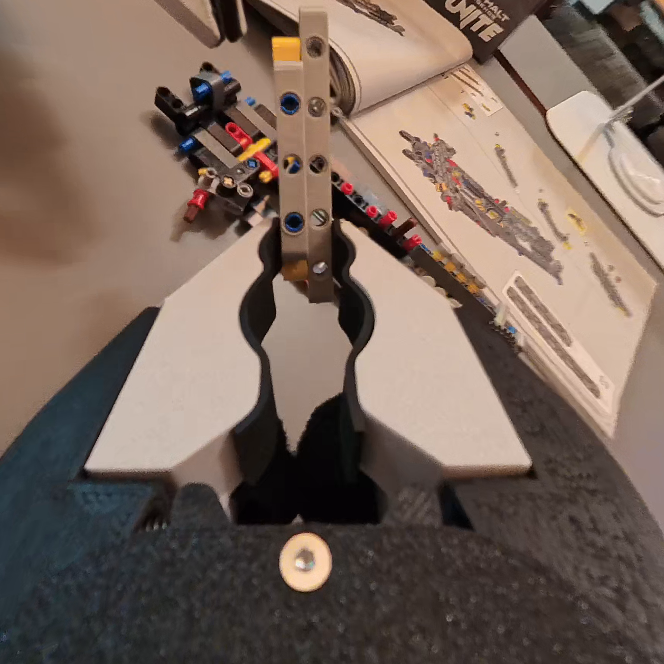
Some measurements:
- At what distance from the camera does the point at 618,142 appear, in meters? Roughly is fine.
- The distance from the camera to the point at 618,142 is 0.46 meters.
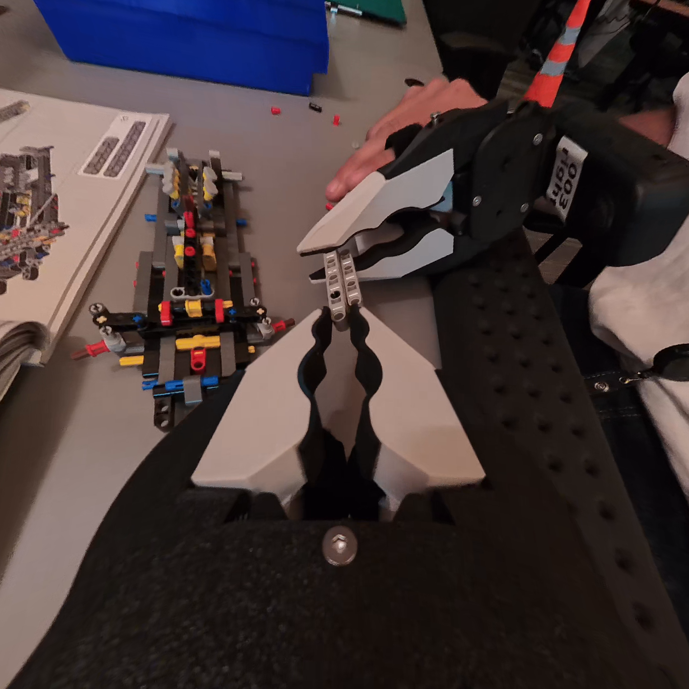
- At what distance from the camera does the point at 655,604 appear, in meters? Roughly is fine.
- The distance from the camera to the point at 655,604 is 0.14 meters.
